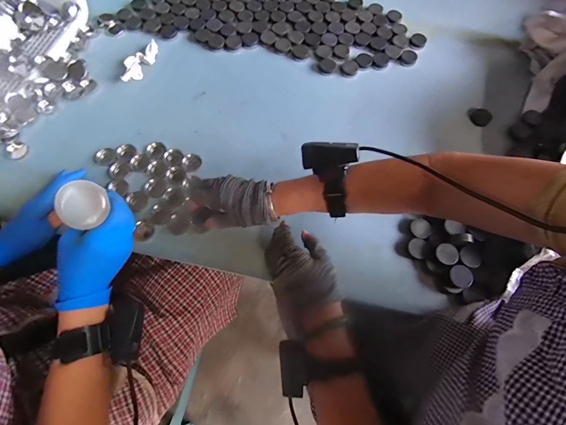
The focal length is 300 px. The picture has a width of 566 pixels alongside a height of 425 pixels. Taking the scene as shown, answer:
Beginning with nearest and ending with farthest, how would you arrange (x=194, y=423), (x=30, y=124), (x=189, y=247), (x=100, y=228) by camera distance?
(x=100, y=228) < (x=189, y=247) < (x=30, y=124) < (x=194, y=423)

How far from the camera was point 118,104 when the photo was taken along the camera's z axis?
0.583 m

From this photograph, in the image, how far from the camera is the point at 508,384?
235 mm

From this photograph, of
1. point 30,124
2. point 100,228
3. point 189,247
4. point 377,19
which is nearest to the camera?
point 100,228

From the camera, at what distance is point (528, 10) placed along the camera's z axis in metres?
0.672

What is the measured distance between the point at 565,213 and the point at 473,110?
403mm

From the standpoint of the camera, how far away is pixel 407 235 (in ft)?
1.596

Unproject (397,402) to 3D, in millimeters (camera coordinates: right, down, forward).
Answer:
(150, 248, 393)

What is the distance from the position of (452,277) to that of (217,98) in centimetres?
52.2

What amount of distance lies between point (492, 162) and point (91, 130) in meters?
0.640

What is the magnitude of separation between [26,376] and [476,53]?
0.935m

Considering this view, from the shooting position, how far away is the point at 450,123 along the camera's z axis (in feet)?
1.877

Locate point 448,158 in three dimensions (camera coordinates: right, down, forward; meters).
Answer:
(0.187, -0.061, 0.340)

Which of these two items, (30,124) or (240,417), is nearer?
(30,124)

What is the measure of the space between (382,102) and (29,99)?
0.665 meters

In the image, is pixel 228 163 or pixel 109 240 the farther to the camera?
pixel 228 163

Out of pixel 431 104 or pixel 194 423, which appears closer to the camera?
pixel 431 104

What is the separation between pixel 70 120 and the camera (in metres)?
0.567

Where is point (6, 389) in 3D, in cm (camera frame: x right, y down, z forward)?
(-31.2, 19.9, 33.9)

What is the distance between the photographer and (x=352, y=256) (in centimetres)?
48.8

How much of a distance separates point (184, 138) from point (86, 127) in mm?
179

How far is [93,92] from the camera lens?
0.585 m

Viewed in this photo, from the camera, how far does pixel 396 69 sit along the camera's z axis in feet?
2.010
